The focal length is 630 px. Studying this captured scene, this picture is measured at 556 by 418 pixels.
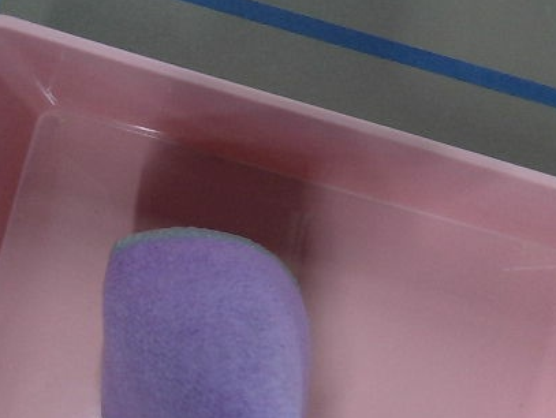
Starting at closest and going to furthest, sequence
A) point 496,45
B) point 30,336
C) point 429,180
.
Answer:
point 429,180 < point 30,336 < point 496,45

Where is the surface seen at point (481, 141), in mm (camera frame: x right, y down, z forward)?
(106, -35, 343)

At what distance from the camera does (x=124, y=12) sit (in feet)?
1.01

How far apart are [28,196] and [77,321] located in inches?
2.56

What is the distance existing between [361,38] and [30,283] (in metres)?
0.21

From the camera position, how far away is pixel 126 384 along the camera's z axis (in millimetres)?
208

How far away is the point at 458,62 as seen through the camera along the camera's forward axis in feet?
1.12

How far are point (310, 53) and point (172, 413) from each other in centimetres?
20.4

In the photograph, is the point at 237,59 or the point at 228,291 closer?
the point at 228,291

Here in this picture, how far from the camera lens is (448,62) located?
341 mm

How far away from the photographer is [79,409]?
0.30 metres

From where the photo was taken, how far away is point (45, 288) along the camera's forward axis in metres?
0.29

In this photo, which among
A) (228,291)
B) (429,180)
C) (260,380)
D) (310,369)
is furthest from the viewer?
(310,369)

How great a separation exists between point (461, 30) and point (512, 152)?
0.228 ft

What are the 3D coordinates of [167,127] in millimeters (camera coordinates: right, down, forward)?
(-52, -38, 291)

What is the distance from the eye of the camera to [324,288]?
32.2 centimetres

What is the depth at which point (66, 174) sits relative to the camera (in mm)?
297

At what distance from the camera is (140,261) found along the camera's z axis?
0.22m

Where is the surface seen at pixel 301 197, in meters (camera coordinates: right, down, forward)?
(0.011, -0.006, 0.321)

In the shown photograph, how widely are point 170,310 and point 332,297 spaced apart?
0.450 ft

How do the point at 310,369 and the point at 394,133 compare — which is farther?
the point at 310,369

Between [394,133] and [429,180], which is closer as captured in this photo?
[394,133]

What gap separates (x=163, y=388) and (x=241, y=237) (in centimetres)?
13.1
